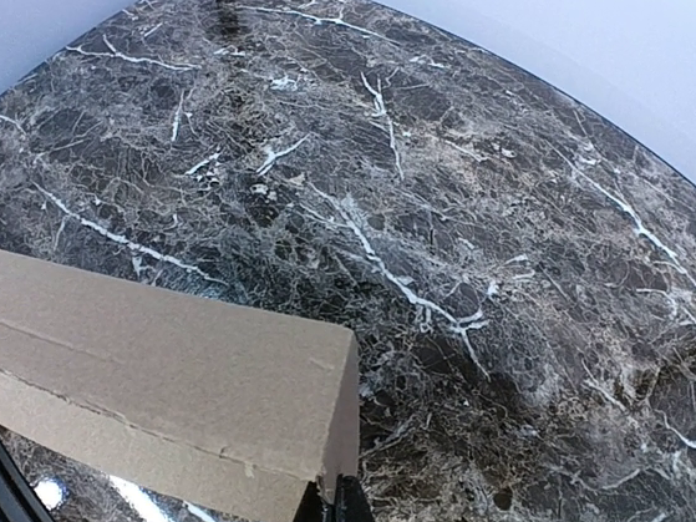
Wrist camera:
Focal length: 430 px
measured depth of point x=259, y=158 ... 40 centimetres.
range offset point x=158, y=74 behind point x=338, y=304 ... 14 centimetres.
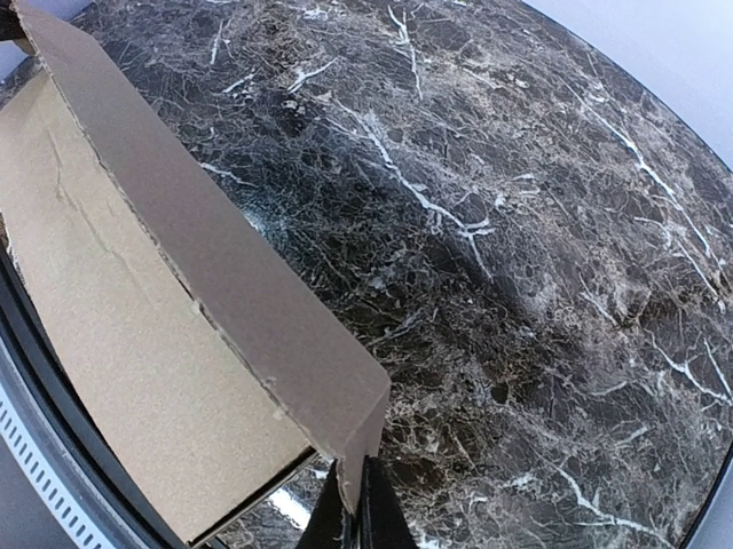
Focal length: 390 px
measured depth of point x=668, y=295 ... 31 centimetres.
